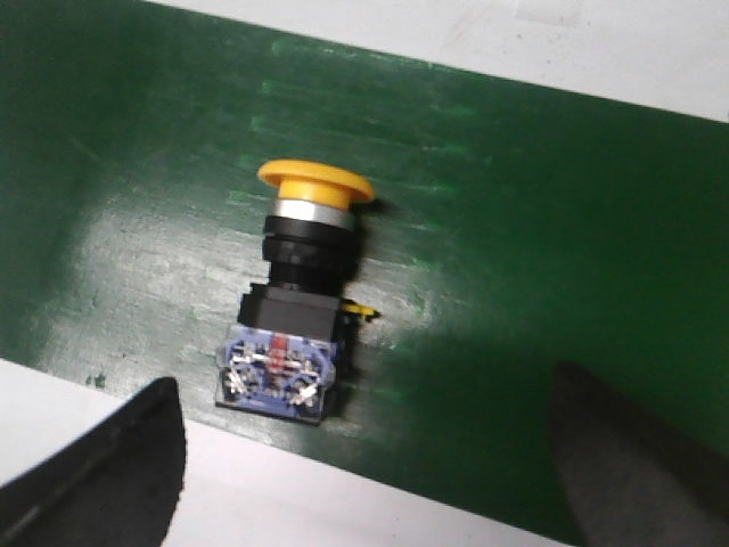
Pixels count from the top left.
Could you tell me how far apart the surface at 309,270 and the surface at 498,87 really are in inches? 3.7
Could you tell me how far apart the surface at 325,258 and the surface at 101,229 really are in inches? 3.5
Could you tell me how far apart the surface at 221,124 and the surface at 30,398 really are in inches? 5.0
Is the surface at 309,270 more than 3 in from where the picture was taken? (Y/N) Y
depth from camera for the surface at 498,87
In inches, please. 7.7
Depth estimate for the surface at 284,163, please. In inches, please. 6.6
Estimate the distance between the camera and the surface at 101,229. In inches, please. 7.9
